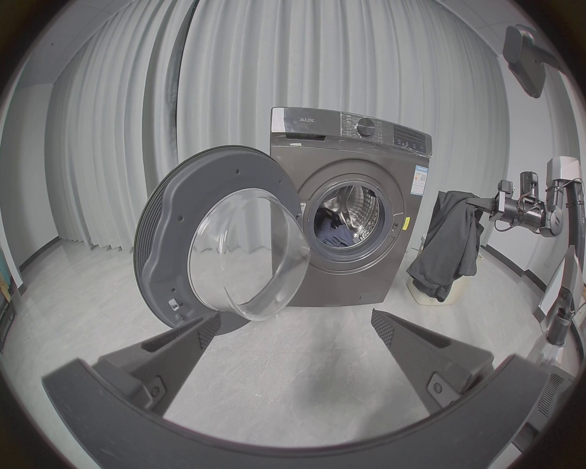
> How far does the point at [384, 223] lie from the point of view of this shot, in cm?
roughly 56.8cm
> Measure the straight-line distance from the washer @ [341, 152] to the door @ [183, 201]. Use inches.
roughly 17.9in
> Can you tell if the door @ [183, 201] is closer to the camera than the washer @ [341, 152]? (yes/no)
yes
